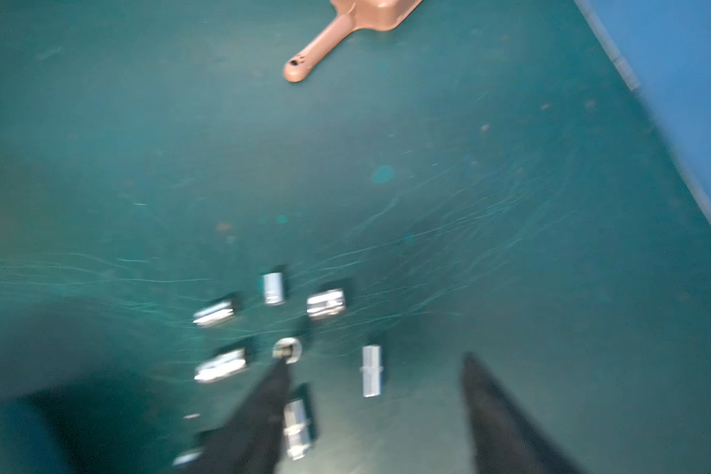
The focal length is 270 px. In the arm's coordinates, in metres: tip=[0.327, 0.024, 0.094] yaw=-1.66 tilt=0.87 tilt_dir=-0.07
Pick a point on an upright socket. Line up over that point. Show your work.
Upright socket: pixel (288, 348)
Where the gripper would land: (378, 369)
Error right in the picture ≈ -0.061 m
Error up in the picture ≈ 0.012 m
Picture right, in the arm's axes = (cos(yaw), sin(yaw)) = (cos(-1.66), sin(-1.66)) = (-0.089, -0.996)
Picture up, in the arm's axes = (-sin(yaw), cos(yaw)) = (0.996, -0.089)
Move = error right × picture right + error up × picture up = -0.061 × (-0.089, -0.996) + 0.012 × (0.996, -0.089) = (0.017, 0.060) m
Target = tip + move = (0.327, 0.024) + (0.017, 0.060) = (0.344, 0.084) m
Distance to move = √(0.017² + 0.060²) = 0.062 m
Lined up already (within 0.02 m)? 0.062 ≥ 0.02, so no
